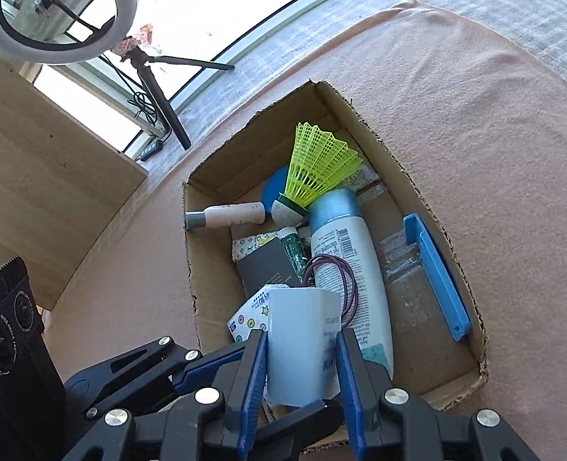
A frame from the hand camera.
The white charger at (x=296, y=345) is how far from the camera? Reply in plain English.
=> Depth: 0.111 metres.
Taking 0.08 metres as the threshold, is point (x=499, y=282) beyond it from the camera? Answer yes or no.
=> yes
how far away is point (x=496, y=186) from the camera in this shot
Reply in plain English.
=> Its depth is about 0.186 metres.
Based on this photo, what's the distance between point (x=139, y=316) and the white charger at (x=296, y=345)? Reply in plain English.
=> roughly 0.335 metres
